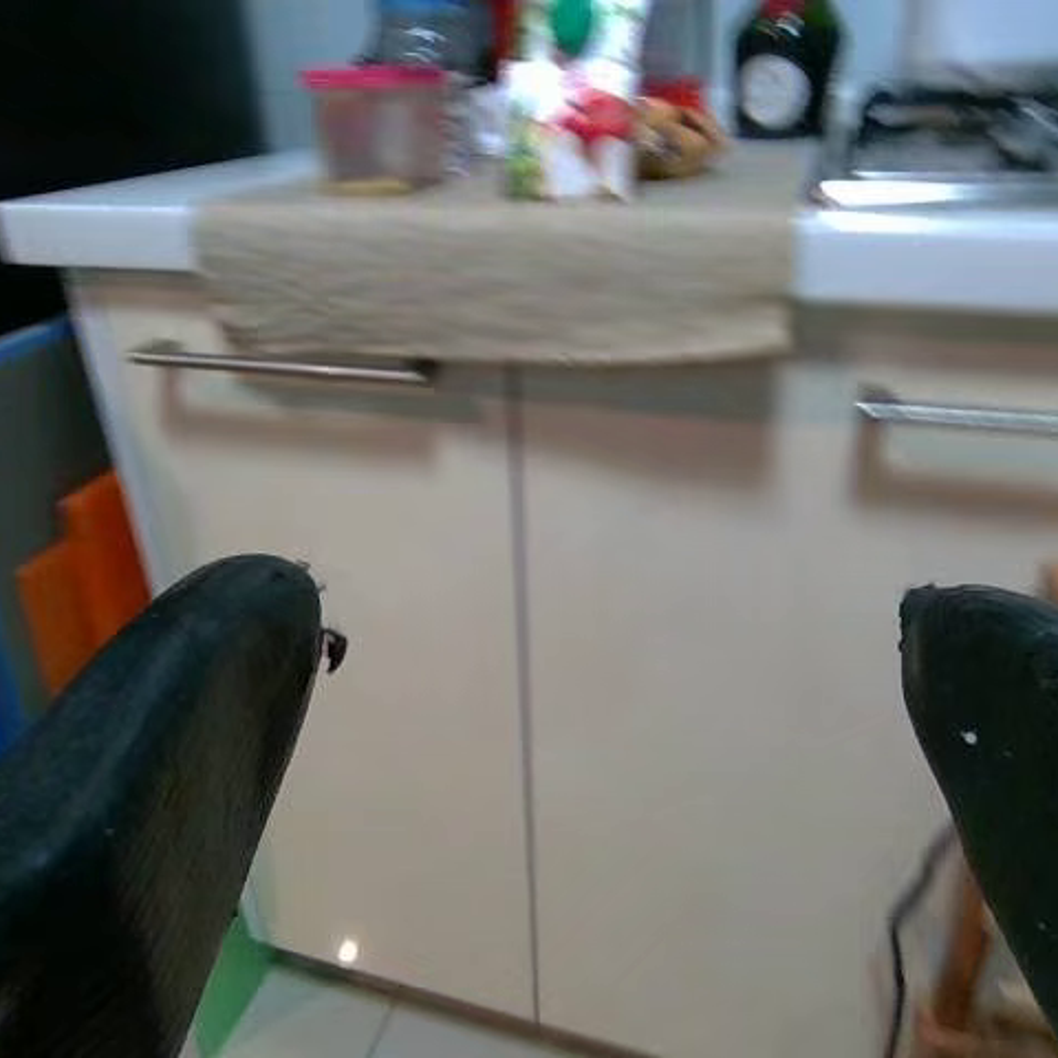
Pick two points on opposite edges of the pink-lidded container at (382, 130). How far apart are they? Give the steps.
Real size ≈ 7.3 cm
Endpoints: (316, 130), (444, 130)
Size in pixels = 444 - 316 = 128 px
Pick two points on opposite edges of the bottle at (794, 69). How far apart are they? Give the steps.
Real size ≈ 8.5 cm
Endpoints: (735, 69), (832, 69)
Size in pixels = 832 - 735 = 97 px
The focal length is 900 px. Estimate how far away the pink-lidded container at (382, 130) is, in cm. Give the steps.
Depth = focal length · real size / size in pixels = 900 · 7.3 / 128 = 51.3 cm
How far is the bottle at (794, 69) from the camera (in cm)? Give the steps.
Depth = focal length · real size / size in pixels = 900 · 8.5 / 97 = 78.9 cm
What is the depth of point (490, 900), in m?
0.73
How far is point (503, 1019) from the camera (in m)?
0.87
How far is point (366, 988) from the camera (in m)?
0.92
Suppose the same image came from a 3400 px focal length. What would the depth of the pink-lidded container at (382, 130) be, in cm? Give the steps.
Depth = focal length · real size / size in pixels = 3400 · 7.3 / 128 = 193.9 cm
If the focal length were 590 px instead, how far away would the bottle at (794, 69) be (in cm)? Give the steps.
Depth = focal length · real size / size in pixels = 590 · 8.5 / 97 = 51.7 cm
